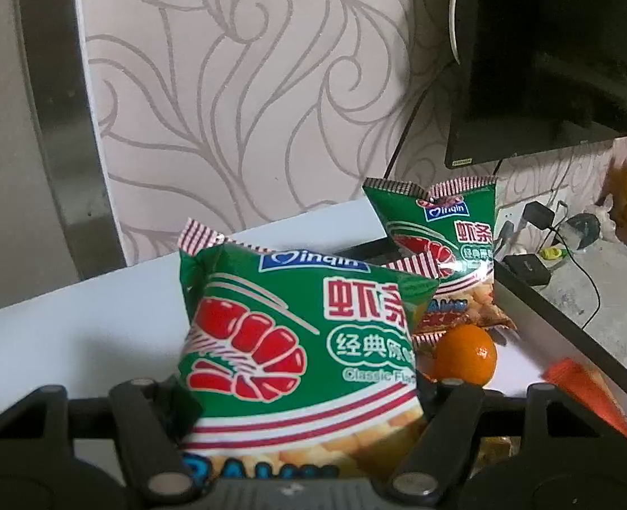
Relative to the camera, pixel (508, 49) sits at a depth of 507mm.
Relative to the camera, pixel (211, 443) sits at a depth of 80mm.
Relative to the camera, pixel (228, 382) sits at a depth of 90mm.
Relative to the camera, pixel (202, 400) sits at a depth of 87mm.
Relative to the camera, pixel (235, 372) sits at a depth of 91mm.
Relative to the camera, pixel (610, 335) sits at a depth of 781mm.
